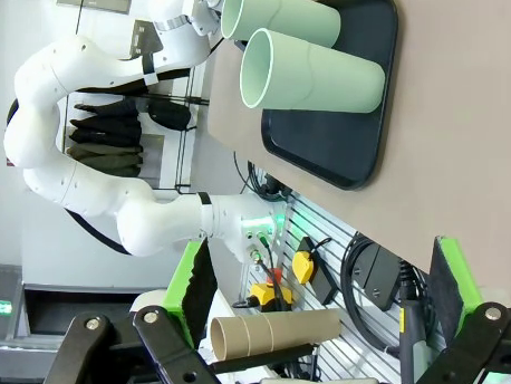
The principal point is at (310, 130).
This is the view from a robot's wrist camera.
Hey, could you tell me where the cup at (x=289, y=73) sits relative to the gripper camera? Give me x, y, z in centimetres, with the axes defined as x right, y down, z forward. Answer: (-2.2, -6.1, 40.5)
